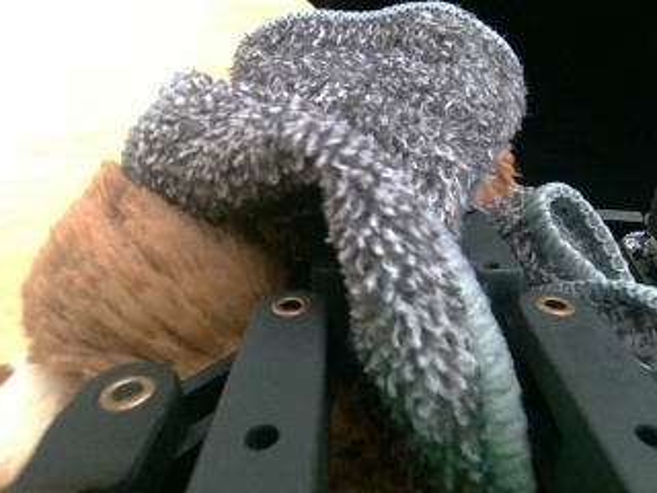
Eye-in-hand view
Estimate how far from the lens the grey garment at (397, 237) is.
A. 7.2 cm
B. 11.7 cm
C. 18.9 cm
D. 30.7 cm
A
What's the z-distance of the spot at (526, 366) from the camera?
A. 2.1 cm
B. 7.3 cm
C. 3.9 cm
B
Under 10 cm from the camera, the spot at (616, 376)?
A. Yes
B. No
A
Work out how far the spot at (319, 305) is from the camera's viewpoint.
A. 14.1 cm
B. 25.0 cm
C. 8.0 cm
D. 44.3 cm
C
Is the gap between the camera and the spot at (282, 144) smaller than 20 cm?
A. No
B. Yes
B
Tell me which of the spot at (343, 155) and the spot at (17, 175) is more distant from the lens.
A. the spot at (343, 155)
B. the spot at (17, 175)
B
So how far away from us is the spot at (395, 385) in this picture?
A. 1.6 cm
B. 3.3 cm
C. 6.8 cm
C
